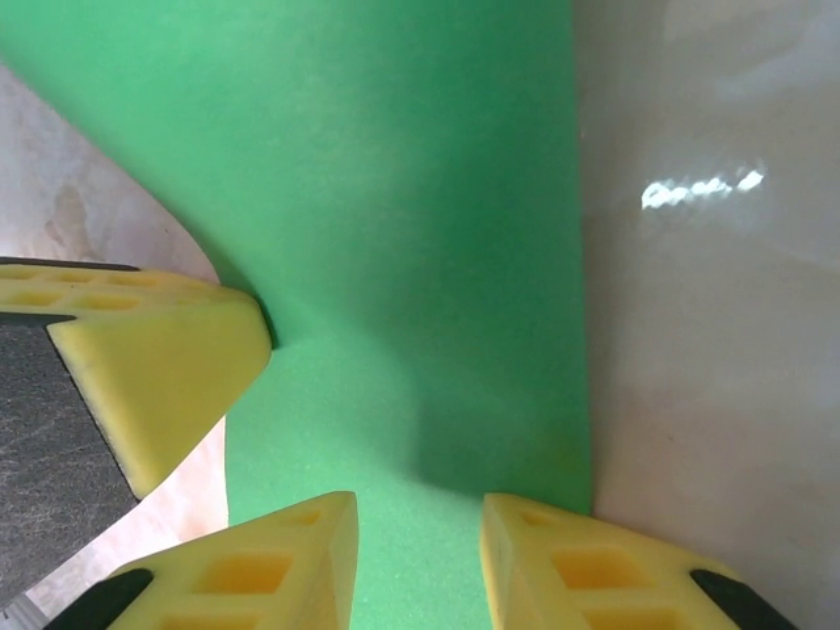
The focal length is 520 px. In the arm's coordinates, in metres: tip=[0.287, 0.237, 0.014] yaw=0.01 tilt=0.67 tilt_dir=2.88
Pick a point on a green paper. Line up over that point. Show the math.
Green paper: pixel (365, 158)
Going straight down, the gripper lands at: (441, 500)
Offset right in the picture ≈ -0.014 m
Offset up in the picture ≈ 0.062 m
Picture right, in the arm's axes = (cos(yaw), sin(yaw)) = (cos(0.01), sin(0.01)) = (1.000, 0.010)
Picture up, in the arm's axes = (-sin(yaw), cos(yaw)) = (-0.010, 1.000)
Move = offset right × picture right + offset up × picture up = -0.014 × (1.000, 0.010) + 0.062 × (-0.010, 1.000) = (-0.015, 0.062) m
New position = tip + move = (0.287, 0.237) + (-0.015, 0.062) = (0.272, 0.299) m
Distance to move = √((-0.015)² + 0.062²) = 0.064 m
Lined up to begin with (within 0.02 m)? 0.064 ≥ 0.02, so no
